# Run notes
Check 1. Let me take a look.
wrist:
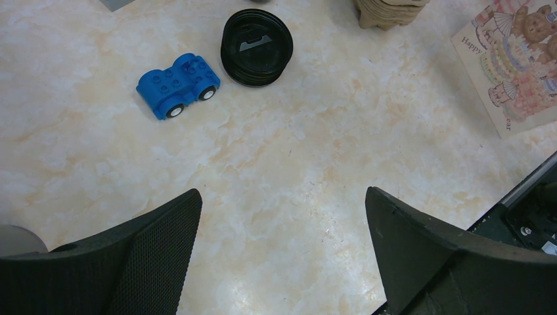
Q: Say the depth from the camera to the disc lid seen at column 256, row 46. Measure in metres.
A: ~0.377 m
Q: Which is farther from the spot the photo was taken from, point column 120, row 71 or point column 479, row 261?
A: point column 120, row 71
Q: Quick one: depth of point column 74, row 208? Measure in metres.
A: ~0.313 m
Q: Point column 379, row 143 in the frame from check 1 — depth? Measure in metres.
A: ~0.431 m
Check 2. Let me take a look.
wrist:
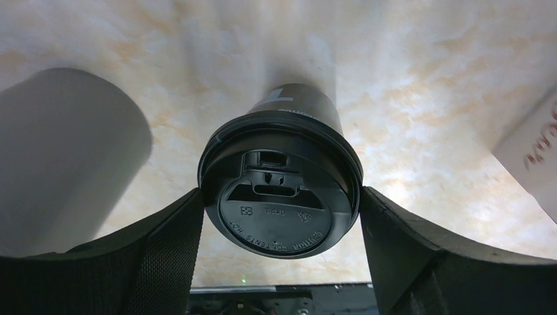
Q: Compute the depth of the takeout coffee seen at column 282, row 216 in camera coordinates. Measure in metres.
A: ~0.140 m
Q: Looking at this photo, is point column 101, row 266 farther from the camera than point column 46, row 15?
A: no
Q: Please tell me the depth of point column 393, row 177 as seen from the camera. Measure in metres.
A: ~0.266 m
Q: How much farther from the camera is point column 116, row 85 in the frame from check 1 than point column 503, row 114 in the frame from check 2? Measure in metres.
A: 0.140 m
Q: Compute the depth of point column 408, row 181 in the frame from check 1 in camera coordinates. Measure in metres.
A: ~0.423 m
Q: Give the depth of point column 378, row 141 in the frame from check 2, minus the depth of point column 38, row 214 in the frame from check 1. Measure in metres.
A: -0.061 m
